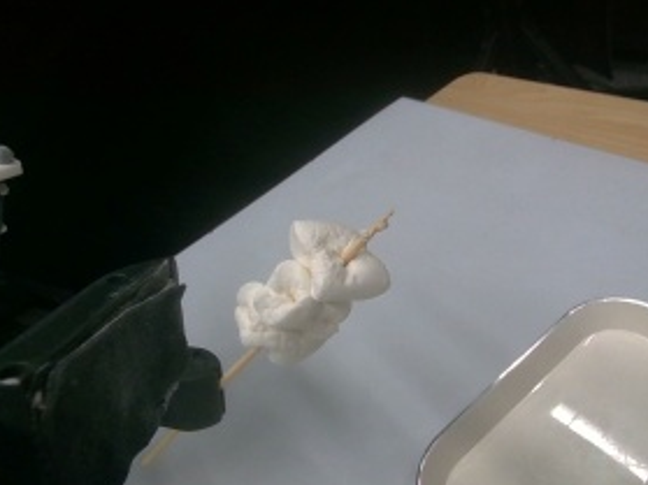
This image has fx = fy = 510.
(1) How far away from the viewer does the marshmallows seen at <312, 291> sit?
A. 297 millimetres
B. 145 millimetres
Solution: B.
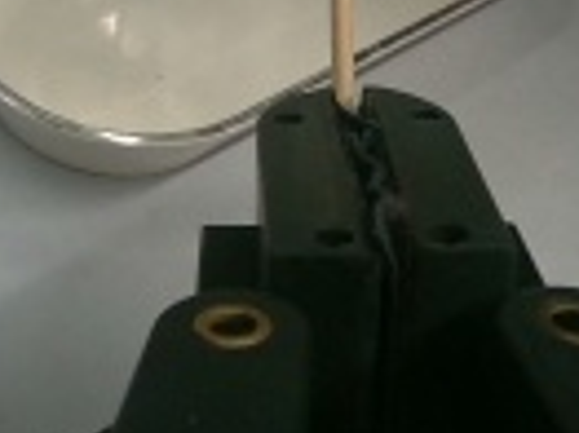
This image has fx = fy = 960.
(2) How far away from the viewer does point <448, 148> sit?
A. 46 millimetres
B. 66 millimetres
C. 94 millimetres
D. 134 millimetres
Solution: C.
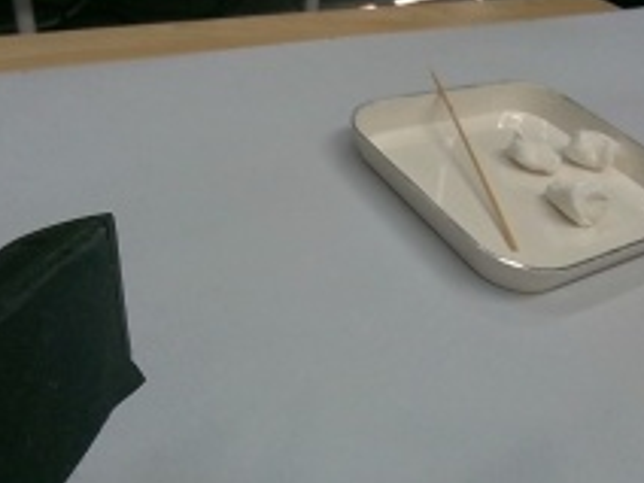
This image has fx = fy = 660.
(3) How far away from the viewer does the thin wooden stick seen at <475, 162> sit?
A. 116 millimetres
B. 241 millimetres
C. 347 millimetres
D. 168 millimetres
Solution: C.
